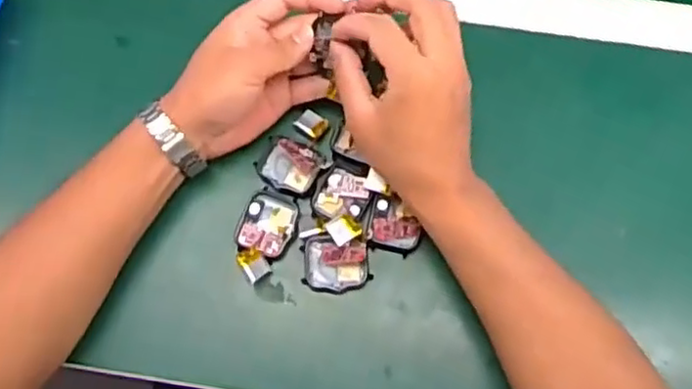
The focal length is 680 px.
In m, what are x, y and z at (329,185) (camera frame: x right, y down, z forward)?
(-0.011, -0.007, 0.485)

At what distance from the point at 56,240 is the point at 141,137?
84 mm

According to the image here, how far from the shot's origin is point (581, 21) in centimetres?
53.2

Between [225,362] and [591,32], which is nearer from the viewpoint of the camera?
[225,362]

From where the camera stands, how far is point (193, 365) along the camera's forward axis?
0.455 metres

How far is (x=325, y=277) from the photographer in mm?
470

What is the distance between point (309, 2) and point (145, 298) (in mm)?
227

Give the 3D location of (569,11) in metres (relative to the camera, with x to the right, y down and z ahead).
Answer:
(0.177, -0.145, 0.540)

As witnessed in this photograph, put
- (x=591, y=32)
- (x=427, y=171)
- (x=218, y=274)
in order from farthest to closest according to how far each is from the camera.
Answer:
1. (x=591, y=32)
2. (x=218, y=274)
3. (x=427, y=171)

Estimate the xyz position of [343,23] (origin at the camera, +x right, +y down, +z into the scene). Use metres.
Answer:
(-0.002, -0.106, 0.425)

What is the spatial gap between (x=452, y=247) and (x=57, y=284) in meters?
0.251

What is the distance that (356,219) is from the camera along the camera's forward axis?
0.470m

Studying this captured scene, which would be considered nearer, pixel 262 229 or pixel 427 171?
pixel 427 171

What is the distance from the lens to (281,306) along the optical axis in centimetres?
46.8

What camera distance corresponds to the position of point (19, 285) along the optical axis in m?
0.419

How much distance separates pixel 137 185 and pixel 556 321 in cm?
27.6

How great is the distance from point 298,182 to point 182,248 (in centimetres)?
9.4

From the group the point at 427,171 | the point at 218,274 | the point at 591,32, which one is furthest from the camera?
the point at 591,32

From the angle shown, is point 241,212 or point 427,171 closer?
point 427,171

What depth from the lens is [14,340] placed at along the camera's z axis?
0.421 m

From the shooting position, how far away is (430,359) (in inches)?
17.93

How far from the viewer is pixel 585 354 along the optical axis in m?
0.389

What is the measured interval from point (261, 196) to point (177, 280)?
81mm
